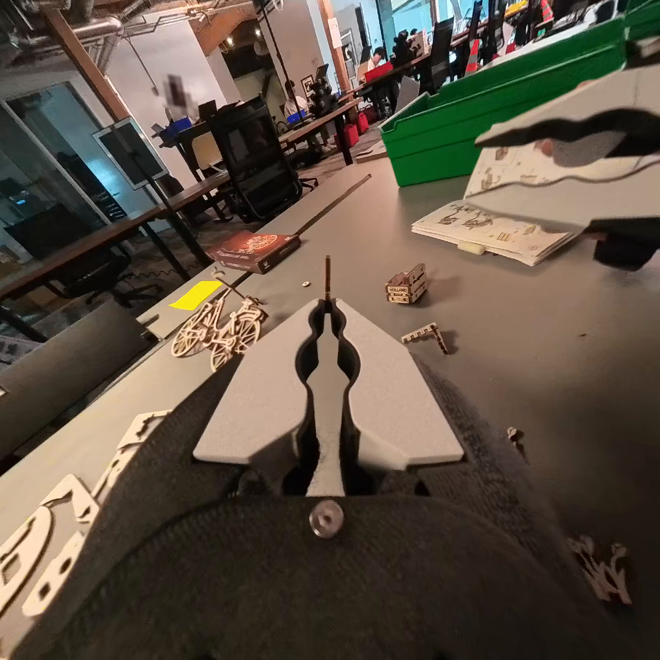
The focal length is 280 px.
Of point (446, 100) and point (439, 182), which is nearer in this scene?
point (439, 182)

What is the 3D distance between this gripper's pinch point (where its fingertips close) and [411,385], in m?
0.08

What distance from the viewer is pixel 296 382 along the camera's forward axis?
0.276 ft

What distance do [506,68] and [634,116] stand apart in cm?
49.8

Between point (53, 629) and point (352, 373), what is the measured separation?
8.4 cm

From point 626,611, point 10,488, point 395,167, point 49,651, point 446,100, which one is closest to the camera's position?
point 49,651

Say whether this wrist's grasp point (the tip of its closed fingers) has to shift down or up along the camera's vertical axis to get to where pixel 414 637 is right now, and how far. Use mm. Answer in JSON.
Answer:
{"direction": "down", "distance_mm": 57}

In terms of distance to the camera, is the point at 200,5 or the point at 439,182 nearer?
the point at 439,182

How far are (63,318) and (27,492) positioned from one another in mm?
4300

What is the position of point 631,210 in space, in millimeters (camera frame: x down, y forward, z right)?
(-58, 134, 146)

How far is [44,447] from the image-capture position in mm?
309

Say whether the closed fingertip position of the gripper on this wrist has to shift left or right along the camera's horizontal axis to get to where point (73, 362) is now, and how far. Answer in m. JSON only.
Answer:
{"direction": "left", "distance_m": 0.381}

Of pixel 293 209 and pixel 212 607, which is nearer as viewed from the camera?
pixel 212 607

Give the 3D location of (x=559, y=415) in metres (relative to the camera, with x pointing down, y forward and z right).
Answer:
(0.047, 0.153, 0.127)

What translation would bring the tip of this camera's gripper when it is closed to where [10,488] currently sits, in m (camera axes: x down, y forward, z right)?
(0.174, 0.125, -0.320)

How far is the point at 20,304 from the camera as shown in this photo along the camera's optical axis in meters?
3.96

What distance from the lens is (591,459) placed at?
13.4 cm

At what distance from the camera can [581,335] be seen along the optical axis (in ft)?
0.60

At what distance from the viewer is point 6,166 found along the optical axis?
13.034 feet

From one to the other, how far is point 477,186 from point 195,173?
4321 mm

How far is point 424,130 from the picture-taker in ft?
1.38

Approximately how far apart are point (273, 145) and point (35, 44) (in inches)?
157.71

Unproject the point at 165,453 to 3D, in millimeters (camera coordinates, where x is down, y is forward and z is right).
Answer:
(29, 65, -38)

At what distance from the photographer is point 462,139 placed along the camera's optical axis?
40.7 cm

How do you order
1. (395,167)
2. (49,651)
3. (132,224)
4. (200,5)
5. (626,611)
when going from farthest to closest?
(200,5)
(132,224)
(395,167)
(626,611)
(49,651)

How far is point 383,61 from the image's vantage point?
458.1 centimetres

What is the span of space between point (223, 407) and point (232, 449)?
0.01 m
